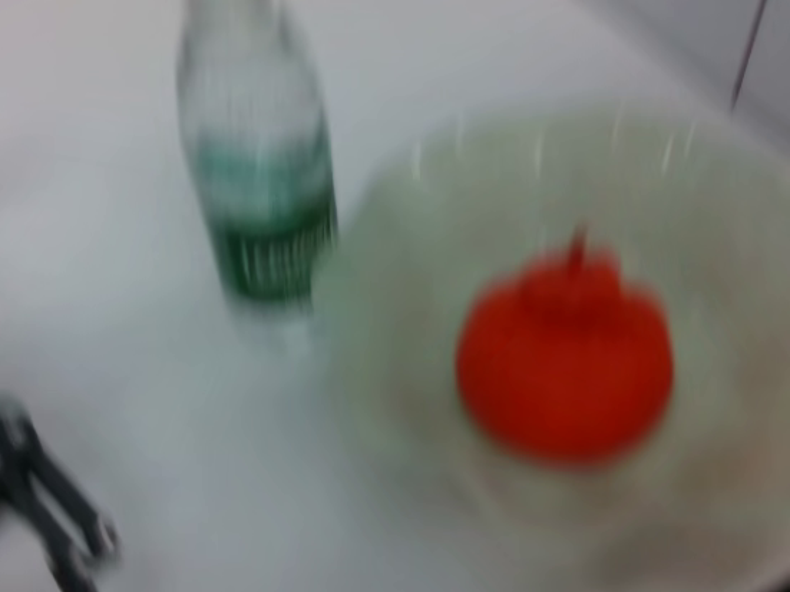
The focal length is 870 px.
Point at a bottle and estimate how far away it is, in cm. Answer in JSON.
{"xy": [250, 96], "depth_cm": 32.3}
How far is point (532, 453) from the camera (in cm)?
34.3
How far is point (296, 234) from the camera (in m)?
0.362
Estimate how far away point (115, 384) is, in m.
0.420
